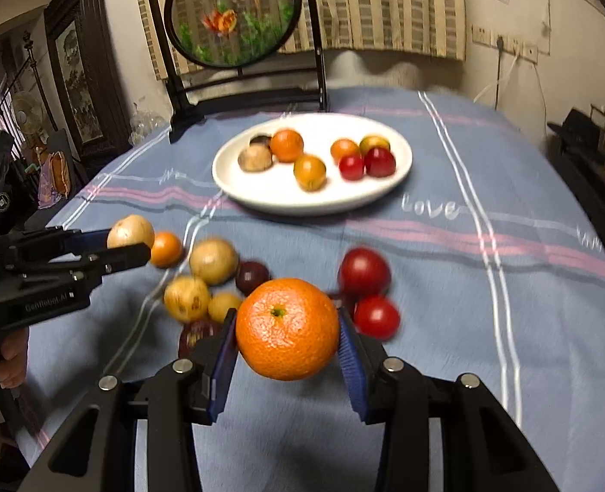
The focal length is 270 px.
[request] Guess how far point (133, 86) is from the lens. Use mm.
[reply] 1166mm
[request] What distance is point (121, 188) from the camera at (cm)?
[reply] 38.4cm
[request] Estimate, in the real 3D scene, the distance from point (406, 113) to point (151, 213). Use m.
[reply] 0.473m
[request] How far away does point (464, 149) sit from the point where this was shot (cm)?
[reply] 33.1cm
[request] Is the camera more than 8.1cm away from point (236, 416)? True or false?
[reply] True
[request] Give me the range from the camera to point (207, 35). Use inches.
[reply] 15.8in
